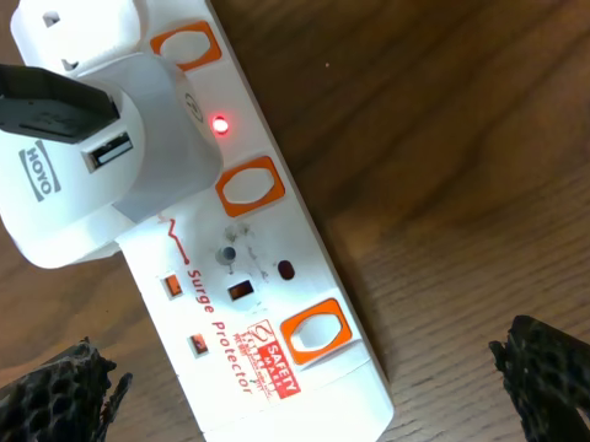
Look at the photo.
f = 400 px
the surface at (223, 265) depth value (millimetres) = 135
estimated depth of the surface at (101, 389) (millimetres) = 95
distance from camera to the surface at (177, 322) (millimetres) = 137
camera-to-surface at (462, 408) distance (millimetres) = 148
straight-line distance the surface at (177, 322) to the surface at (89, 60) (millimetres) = 95
